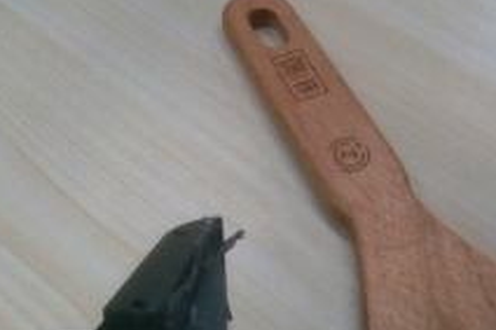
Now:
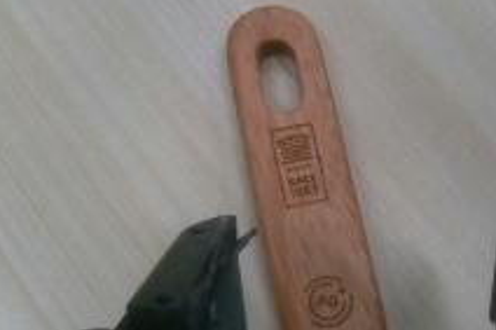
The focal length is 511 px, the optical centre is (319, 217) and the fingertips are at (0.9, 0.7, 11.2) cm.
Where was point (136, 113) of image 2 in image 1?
[159, 79]
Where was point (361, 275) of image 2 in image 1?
[369, 132]
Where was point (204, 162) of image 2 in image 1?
[222, 100]
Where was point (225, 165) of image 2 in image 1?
[239, 98]
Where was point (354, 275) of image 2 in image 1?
[364, 133]
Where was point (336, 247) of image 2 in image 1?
[343, 118]
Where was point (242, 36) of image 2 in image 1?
[233, 10]
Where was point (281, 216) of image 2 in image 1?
[295, 107]
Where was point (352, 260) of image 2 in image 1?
[359, 125]
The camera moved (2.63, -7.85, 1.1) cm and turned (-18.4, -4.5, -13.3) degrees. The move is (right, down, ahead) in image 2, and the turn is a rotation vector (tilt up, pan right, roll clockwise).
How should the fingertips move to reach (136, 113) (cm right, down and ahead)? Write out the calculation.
In image 1: (159, 79)
Lens distortion: small
Without the rotation = (159, 79) rotated by (18.4, 4.5, 13.3) degrees = (241, -151)
Shift in y = -151 - 113 = -264 px
Pixels from centre = -151 - 217 = -368 px
Depth = (focal length * move down - pixels from centre * move ahead) / shift = (511 * (-7.85) - (-368) * 1.1) / (-264) = (-4011.35 - (-404.8)) / (-264) = -3606.55 / (-264) = 13.7 cm
Right of the camera = (x - centre x) * depth / focal length = (136 - 319) * 13.7 / 511 = -4.9 cm
Down from the camera = (y - centre y) * depth / focal length = (113 - 217) * 13.7 / 511 = -2.8 cm
Offset = (right, down, depth) - fingertips = (-4.9, -2.8, 13.7) - (0.9, 0.7, 11.2) = (-5.8, -3.5, 2.5) cm
Is that point where the fingertips would close? no
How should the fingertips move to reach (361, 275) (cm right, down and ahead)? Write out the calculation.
In image 1: (369, 132)
Lens distortion: small
Without the rotation = (369, 132) rotated by (18.4, 4.5, 13.3) degrees = (459, -32)
Shift in y = -32 - 275 = -307 px
Pixels from centre = -32 - 217 = -249 px
Depth = (focal length * move down - pixels from centre * move ahead) / shift = (511 * (-7.85) - (-249) * 1.1) / (-307) = (-4011.35 - (-273.9)) / (-307) = -3737.45 / (-307) = 12.2 cm
Right of the camera = (x - centre x) * depth / focal length = (361 - 319) * 12.2 / 511 = 1.0 cm
Down from the camera = (y - centre y) * depth / focal length = (275 - 217) * 12.2 / 511 = 1.4 cm
Offset = (right, down, depth) - fingertips = (1.0, 1.4, 12.2) - (0.9, 0.7, 11.2) = (0.1, 0.7, 1.0) cm
Is that point where the fingertips would close? maybe
